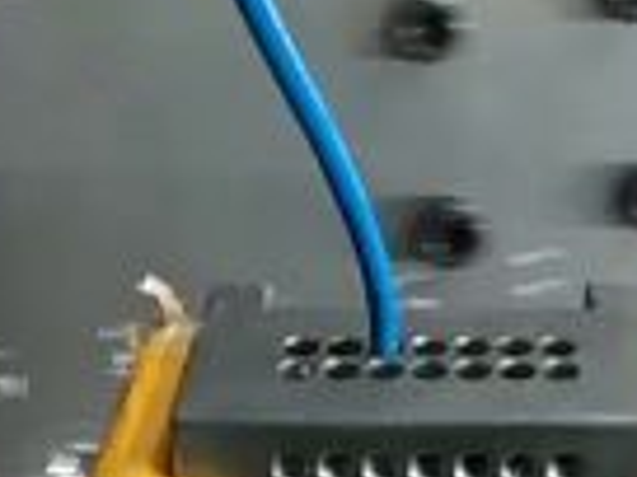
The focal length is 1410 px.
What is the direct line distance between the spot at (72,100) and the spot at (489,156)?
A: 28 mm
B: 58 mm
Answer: B
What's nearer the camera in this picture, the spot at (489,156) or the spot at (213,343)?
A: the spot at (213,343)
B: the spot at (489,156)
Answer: A
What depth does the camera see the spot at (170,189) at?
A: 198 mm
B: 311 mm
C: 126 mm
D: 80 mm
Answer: A
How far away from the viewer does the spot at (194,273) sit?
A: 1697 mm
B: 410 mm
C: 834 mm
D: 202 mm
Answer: D
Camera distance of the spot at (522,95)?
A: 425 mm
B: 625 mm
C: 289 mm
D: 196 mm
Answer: D
